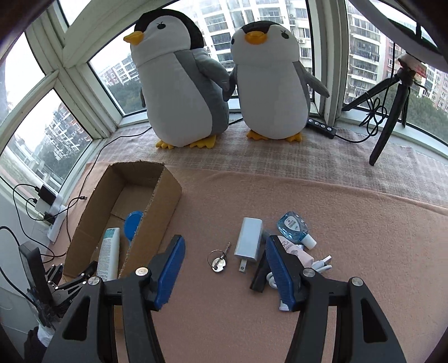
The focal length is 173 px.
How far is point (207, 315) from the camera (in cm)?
17.7
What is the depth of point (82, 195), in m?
0.388
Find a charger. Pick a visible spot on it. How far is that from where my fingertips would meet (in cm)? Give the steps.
Where the fingertips would meet: pixel (226, 241), depth: about 12.9 cm
Charger: pixel (248, 240), depth: about 18.4 cm
Ahead = object depth - fingertip depth = 18.4 - 12.9 = 5.5 cm
Right of the fingertips: about 2.5 cm
Down from the fingertips: about 1.5 cm
Distance = sqrt(ahead^2 + right^2 + down^2) = sqrt(5.5^2 + 2.5^2 + 1.5^2) = 6.2 cm
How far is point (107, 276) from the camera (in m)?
0.197
